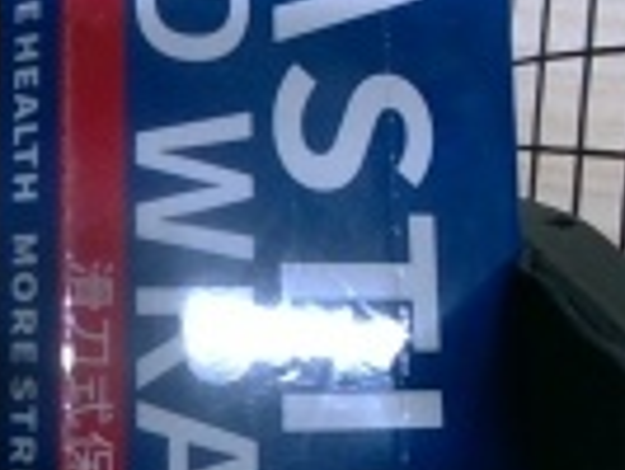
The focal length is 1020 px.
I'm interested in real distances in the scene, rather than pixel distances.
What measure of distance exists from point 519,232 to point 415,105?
14 mm

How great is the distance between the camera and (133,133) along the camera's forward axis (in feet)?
0.274

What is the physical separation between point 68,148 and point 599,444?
0.047 metres

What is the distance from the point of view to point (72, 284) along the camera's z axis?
3.18 inches

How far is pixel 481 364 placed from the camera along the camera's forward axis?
0.298 ft

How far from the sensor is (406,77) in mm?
92

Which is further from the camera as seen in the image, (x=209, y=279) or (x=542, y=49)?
(x=542, y=49)

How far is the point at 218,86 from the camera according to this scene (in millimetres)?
86

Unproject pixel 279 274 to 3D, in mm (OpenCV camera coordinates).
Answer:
(-3, 3, 86)

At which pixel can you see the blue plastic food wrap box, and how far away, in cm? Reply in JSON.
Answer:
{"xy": [256, 115], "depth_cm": 8.7}

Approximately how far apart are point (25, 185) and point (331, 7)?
0.031 meters

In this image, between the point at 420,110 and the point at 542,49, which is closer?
the point at 420,110

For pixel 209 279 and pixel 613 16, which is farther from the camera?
pixel 613 16

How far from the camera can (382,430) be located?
0.087 meters

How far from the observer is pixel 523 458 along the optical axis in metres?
0.091

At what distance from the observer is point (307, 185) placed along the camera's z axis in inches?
3.45

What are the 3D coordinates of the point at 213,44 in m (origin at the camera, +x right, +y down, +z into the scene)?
(-0.009, -0.016, 0.086)
